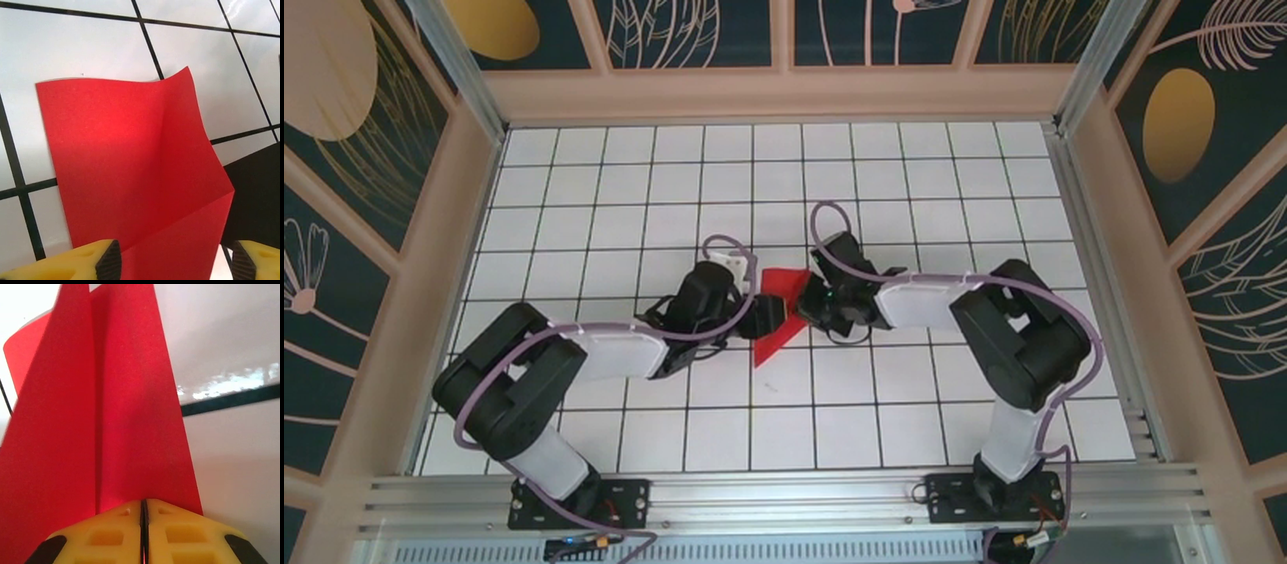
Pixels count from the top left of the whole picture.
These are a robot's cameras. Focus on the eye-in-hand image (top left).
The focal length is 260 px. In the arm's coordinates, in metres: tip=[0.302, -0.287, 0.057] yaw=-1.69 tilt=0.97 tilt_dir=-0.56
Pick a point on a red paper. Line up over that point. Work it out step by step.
Red paper: pixel (135, 163)
Going straight down, the gripper lands at: (128, 254)
Offset right in the picture ≈ 0.001 m
Offset up in the picture ≈ 0.050 m
Picture right, in the arm's axes = (cos(yaw), sin(yaw)) = (cos(-1.69), sin(-1.69)) = (-0.119, -0.993)
Picture up, in the arm's axes = (-sin(yaw), cos(yaw)) = (0.993, -0.119)
Move = offset right × picture right + offset up × picture up = 0.001 × (-0.119, -0.993) + 0.050 × (0.993, -0.119) = (0.050, -0.007) m
Target = tip + move = (0.302, -0.287) + (0.050, -0.007) = (0.352, -0.294) m
Length of the move = √(0.050² + (-0.007)²) = 0.050 m
Lined up before moving (within 0.02 m)? 0.050 ≥ 0.02, so no
